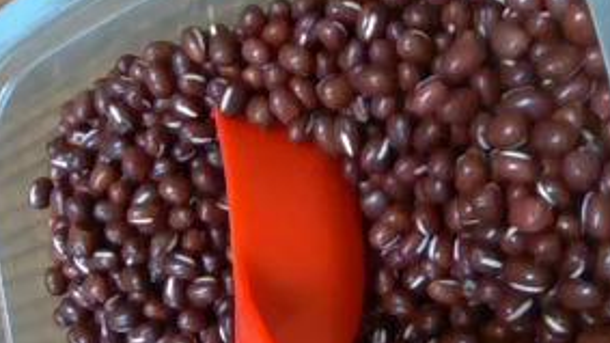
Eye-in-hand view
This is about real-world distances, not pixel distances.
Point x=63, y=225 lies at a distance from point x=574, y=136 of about 11.2 centimeters.
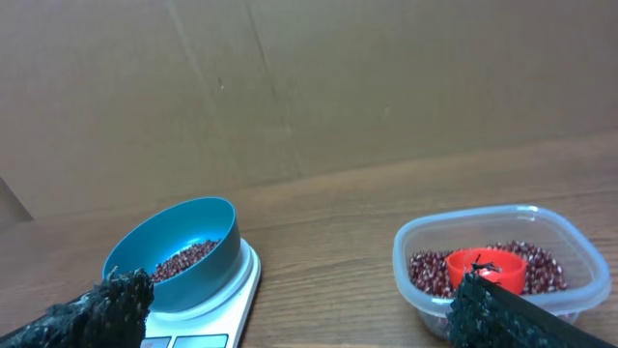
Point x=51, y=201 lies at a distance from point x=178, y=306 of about 73.3 centimeters.
